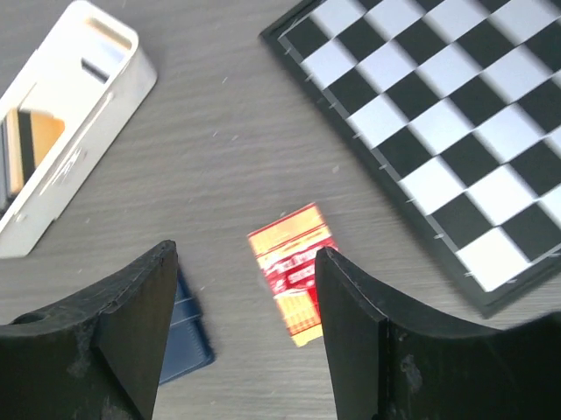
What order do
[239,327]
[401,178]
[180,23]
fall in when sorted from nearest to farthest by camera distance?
[401,178], [239,327], [180,23]

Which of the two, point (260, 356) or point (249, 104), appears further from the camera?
point (249, 104)

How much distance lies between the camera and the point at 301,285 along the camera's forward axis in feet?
1.043

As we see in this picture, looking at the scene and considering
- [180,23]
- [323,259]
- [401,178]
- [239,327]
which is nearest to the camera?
[323,259]

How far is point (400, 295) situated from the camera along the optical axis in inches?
3.85

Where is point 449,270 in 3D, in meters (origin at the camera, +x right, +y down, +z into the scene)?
(0.129, 0.047, 0.301)

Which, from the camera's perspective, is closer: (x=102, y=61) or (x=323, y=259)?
(x=323, y=259)

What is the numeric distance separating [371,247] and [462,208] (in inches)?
3.05

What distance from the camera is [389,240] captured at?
333 millimetres

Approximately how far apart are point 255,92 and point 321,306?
28.7cm

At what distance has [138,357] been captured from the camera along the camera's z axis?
0.316 feet

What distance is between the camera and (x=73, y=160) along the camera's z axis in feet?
1.185

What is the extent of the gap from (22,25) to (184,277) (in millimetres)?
384

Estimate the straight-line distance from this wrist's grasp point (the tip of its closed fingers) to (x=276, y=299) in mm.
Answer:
181

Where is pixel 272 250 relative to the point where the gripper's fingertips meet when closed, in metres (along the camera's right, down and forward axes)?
(0.006, 0.018, 0.178)

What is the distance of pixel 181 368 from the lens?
331 mm

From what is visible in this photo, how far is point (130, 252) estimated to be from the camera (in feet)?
1.222

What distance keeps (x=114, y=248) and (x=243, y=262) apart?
0.452 ft

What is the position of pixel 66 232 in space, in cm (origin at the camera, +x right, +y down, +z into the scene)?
(-23.0, 2.4, 38.9)

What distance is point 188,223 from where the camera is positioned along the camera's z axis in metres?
0.367

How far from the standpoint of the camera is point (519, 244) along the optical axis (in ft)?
0.974

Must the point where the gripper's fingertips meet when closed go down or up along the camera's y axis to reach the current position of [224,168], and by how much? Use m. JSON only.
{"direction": "up", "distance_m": 0.058}

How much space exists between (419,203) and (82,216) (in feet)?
1.086

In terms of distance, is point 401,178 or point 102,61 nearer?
point 401,178

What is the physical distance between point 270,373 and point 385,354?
283mm

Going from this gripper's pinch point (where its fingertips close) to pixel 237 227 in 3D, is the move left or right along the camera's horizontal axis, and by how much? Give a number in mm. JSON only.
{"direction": "left", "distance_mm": 27}

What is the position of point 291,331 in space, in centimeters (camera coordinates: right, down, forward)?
(0.8, 10.0, 31.1)
